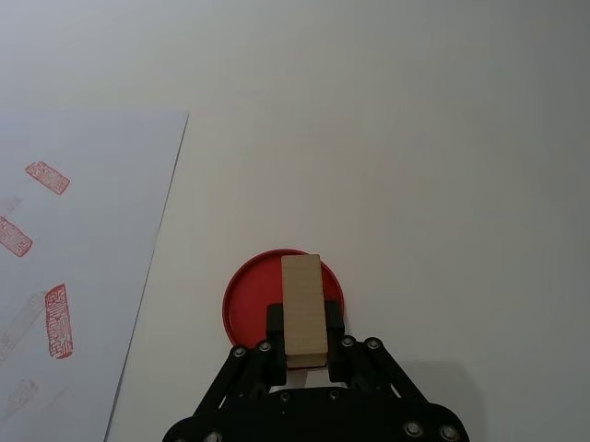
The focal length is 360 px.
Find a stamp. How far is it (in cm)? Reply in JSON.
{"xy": [301, 308], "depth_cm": 15.6}
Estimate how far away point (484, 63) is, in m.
0.273
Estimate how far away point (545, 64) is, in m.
0.269
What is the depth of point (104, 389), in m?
0.181
